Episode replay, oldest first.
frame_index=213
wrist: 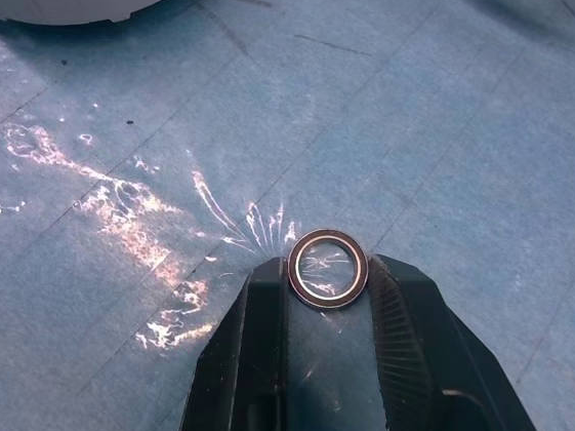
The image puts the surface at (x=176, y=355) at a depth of 9.7 cm.
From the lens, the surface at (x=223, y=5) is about 13.8 cm away.
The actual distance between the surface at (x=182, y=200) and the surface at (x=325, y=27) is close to 7.9 cm.
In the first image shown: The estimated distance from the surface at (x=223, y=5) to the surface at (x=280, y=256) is 9.0 cm.
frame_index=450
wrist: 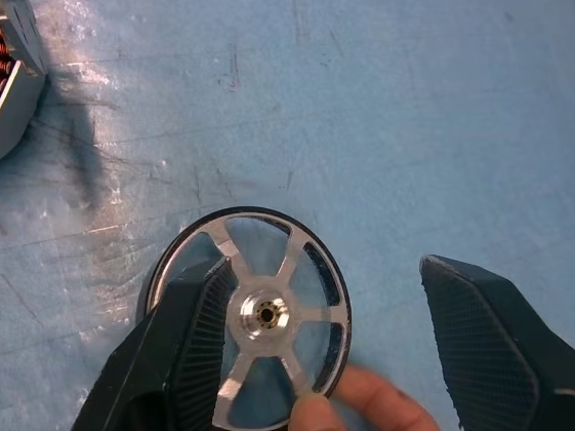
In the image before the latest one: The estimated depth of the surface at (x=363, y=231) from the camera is 11.3 cm.
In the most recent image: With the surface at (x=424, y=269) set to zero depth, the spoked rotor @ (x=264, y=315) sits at 4.0 cm.
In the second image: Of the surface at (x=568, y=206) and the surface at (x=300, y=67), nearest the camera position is the surface at (x=300, y=67).
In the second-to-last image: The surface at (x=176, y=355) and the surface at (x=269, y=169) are 5.6 cm apart.
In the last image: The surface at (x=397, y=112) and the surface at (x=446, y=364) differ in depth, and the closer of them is the surface at (x=446, y=364).
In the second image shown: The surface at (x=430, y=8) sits 27.4 cm from the camera.
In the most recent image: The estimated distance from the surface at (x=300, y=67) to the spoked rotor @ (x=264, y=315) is 14.0 cm.
